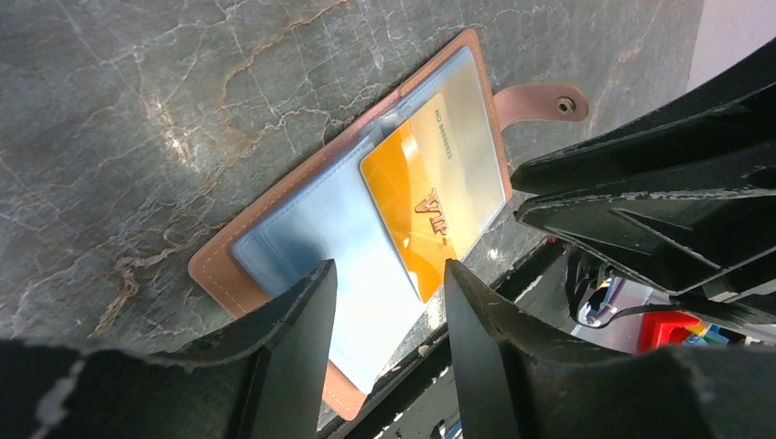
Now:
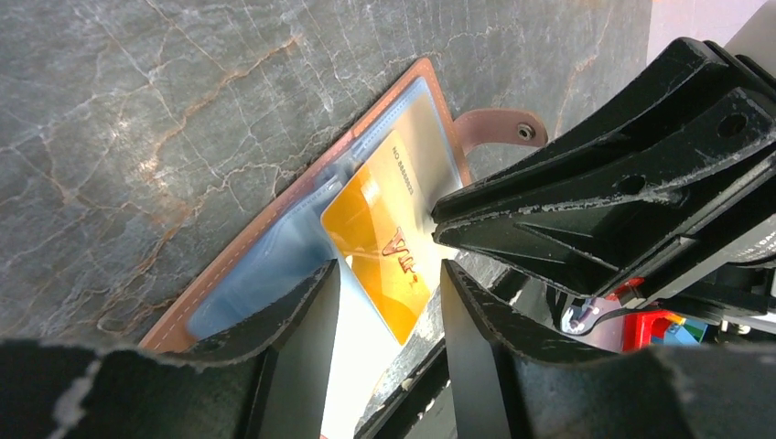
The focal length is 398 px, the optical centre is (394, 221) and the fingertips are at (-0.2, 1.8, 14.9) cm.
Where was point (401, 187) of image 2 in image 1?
[440, 149]
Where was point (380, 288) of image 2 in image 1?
[410, 243]
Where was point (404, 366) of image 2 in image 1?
[424, 329]
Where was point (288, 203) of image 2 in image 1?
[337, 150]
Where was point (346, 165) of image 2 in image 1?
[390, 121]
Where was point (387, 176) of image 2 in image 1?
[427, 137]
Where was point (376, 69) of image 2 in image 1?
[425, 34]
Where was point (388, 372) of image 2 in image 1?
[409, 331]
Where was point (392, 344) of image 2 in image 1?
[415, 300]
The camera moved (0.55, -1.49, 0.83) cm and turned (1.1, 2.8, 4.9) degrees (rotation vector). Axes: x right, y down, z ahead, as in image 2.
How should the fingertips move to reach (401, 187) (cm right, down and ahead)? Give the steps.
Match in image 1: (440, 149)
Lens distortion: small
Corrected for the turn = (440, 149) rotated by (-1.1, -2.8, -4.9) degrees = (414, 154)
Disparity in y = 154 - 187 = -33 px
Pixels from centre = 154 - 221 = -67 px
Depth = (focal length · move down - pixels from centre · move ahead) / disparity = (398 · (-1.49) - (-67) · 0.83) / (-33) = (-593.02 - (-55.61)) / (-33) = -537.41 / (-33) = 16.3 cm
Right of the camera = (x - centre x) · depth / focal length = (401 - 394) · 16.3 / 398 = 0.3 cm
Down from the camera = (y - centre y) · depth / focal length = (187 - 221) · 16.3 / 398 = -1.4 cm
From the fingertips = (right, down, depth) - fingertips = (0.3, -1.4, 16.3) - (-0.2, 1.8, 14.9) = (0.5, -3.2, 1.4) cm
Between the fingers? no
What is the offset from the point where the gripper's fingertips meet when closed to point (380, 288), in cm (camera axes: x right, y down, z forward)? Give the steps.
Match in image 1: (410, 243)
Lens distortion: small
Corrected for the turn = (410, 243) rotated by (-1.1, -2.8, -4.9) degrees = (393, 250)
Disparity in y = 250 - 288 = -38 px
Pixels from centre = 250 - 221 = 29 px
Depth = (focal length · move down - pixels from centre · move ahead) / disparity = (398 · (-1.49) - 29 · 0.83) / (-38) = (-593.02 - 24.07) / (-38) = -617.09 / (-38) = 16.2 cm
Right of the camera = (x - centre x) · depth / focal length = (380 - 394) · 16.2 / 398 = -0.6 cm
Down from the camera = (y - centre y) · depth / focal length = (288 - 221) · 16.2 / 398 = 2.7 cm
From the fingertips = (right, down, depth) - fingertips = (-0.6, 2.7, 16.2) - (-0.2, 1.8, 14.9) = (-0.4, 0.9, 1.3) cm
Between the fingers? maybe
